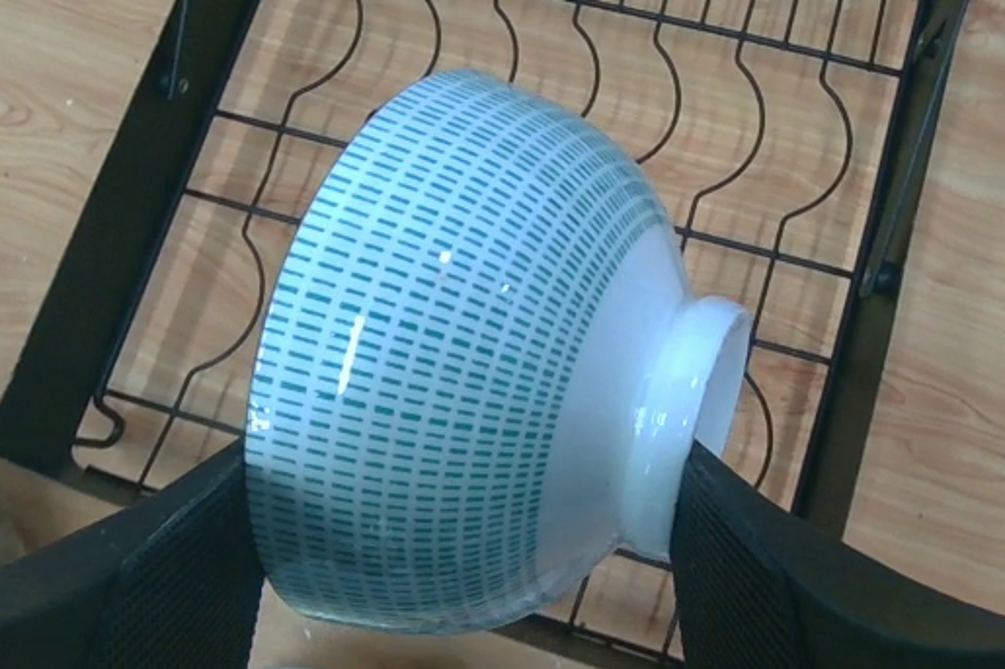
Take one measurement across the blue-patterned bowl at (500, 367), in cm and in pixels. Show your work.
Physical size: about 9.0 cm
Edge pixels: (416, 631), (578, 118)
Size in the image = sqrt((578 - 416)^2 + (631 - 118)^2) = 538 px
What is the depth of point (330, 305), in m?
0.118
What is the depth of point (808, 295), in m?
0.350
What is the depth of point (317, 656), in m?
0.337
